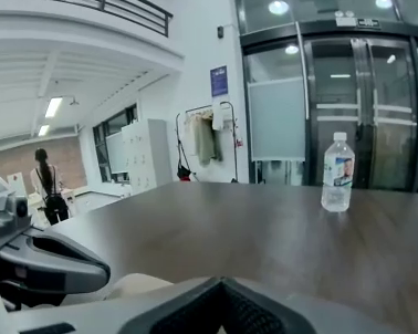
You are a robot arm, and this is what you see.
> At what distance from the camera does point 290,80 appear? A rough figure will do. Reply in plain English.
It's about 2.3 m away.
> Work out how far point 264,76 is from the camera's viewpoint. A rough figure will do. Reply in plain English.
It's roughly 2.5 m from the lens.
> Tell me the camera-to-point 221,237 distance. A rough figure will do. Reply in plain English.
It's roughly 0.3 m from the lens.
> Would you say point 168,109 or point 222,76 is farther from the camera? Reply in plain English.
Point 168,109 is the more distant one.
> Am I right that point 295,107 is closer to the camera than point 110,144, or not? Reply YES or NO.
YES
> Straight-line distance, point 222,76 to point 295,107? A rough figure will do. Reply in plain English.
It comes to 1.2 m.
